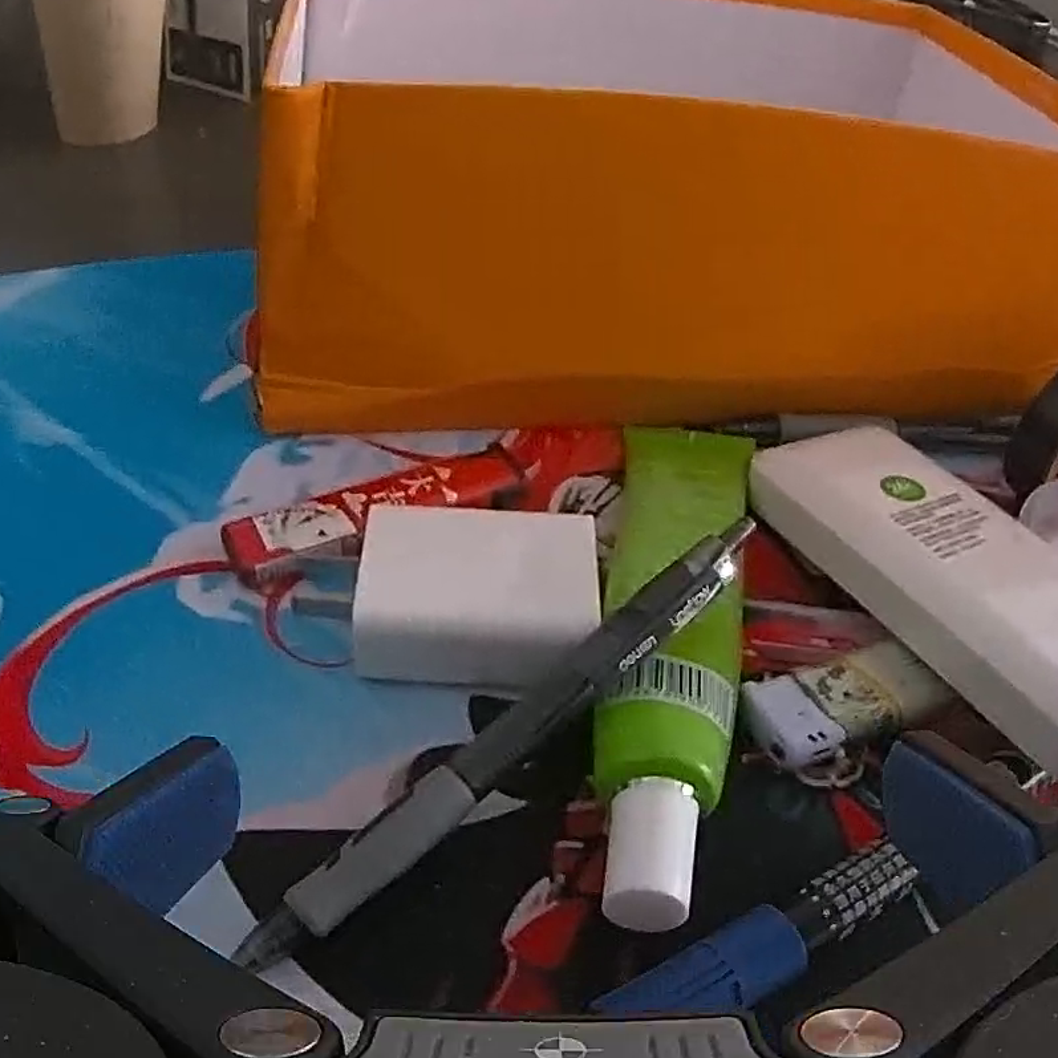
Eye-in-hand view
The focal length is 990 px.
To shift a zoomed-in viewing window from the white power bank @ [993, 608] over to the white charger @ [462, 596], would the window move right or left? Left
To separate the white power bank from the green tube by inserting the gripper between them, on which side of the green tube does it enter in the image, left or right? Right
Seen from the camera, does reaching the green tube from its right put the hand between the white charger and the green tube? No
